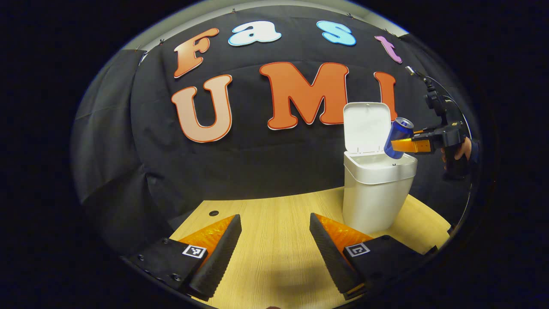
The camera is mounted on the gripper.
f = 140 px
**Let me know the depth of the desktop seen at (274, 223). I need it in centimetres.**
49.4 cm.

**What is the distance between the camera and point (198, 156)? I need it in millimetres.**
568 mm.

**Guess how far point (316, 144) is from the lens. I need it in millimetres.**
552 mm.

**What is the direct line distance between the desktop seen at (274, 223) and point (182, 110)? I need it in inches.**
26.3 in.

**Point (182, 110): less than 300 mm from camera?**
Nope.

